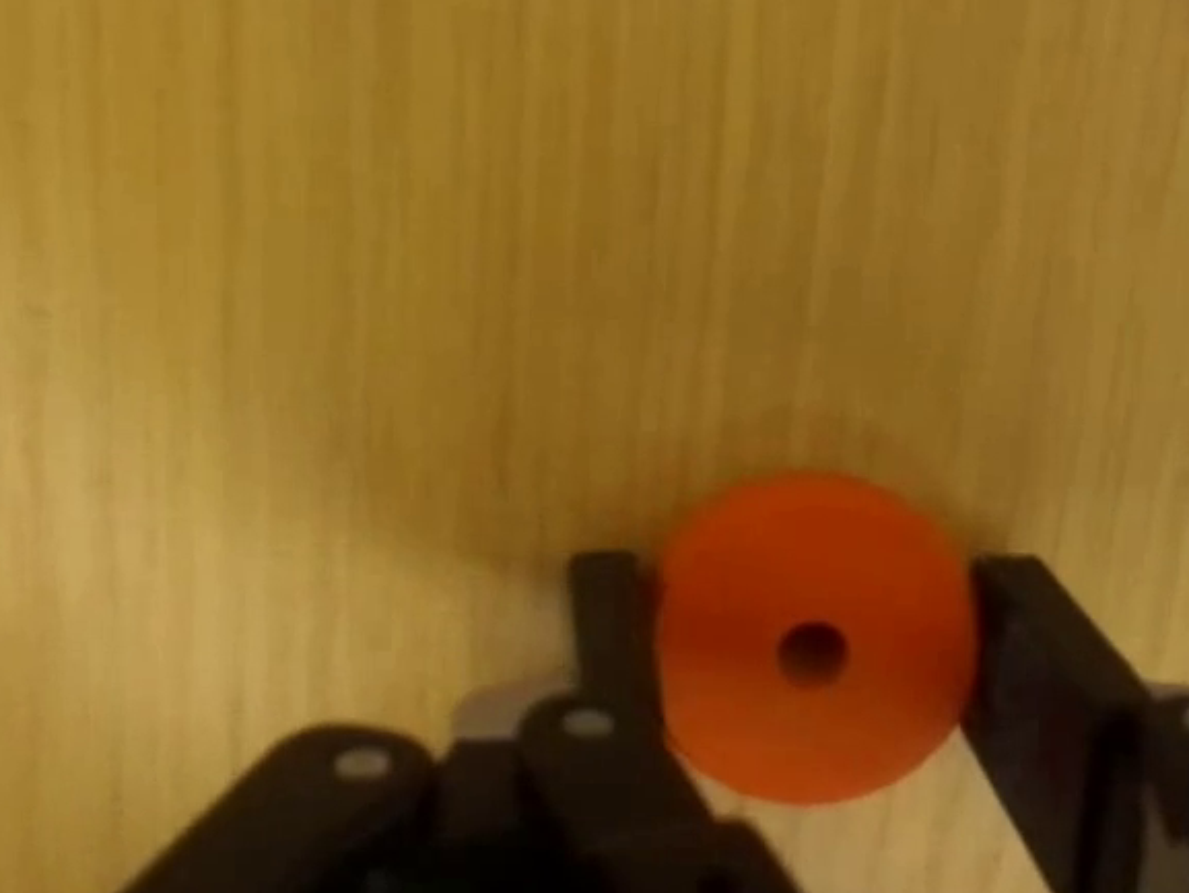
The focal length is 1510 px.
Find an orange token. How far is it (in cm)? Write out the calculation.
Position in the image: (810, 551)
Edges: (816, 471), (816, 805)
Size in the image = 805 − 471 = 334 px
Real size ≈ 3.6 cm
Depth = focal length × real size / size in the image = 1510 × 3.6 / 334 = 16.3 cm
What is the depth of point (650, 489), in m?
0.166
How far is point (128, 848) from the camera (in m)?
0.176
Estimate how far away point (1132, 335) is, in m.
0.163
